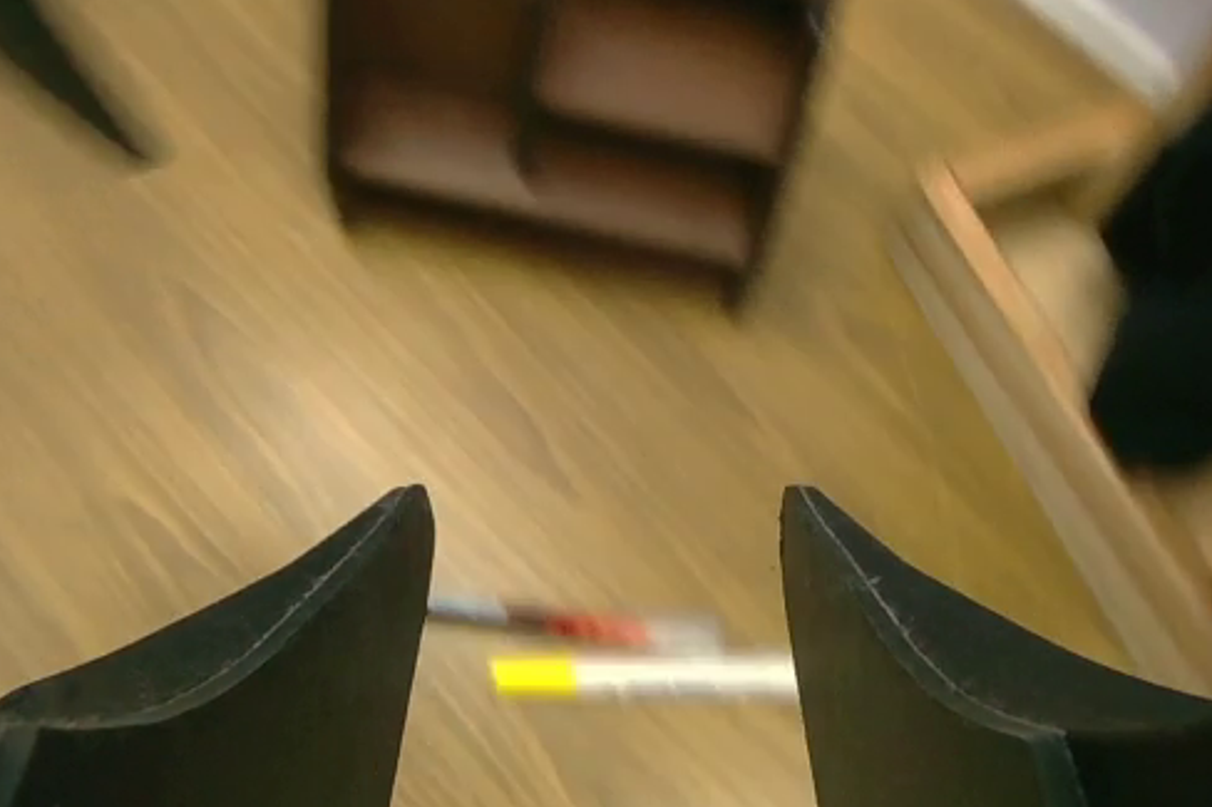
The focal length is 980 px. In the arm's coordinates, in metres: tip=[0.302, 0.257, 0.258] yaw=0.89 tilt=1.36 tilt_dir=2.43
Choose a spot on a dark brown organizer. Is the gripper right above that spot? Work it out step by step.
Dark brown organizer: pixel (617, 103)
Where the gripper would land: (549, 736)
Gap right in the picture: about 0.015 m
Gap up in the picture: about 0.220 m
Picture right, in the arm's axes = (cos(yaw), sin(yaw)) = (cos(0.89), sin(0.89)) = (0.629, 0.777)
Picture up, in the arm's axes = (-sin(yaw), cos(yaw)) = (-0.777, 0.629)
Move = gap right * picture right + gap up * picture up = 0.015 * (0.629, 0.777) + 0.220 * (-0.777, 0.629) = (-0.162, 0.150) m
New position = tip + move = (0.302, 0.257) + (-0.162, 0.150) = (0.140, 0.407) m
Length of the move = sqrt((-0.162)^2 + 0.150^2) = 0.221 m
Lined up (within 0.02 m)? 0.221 >= 0.02, so no
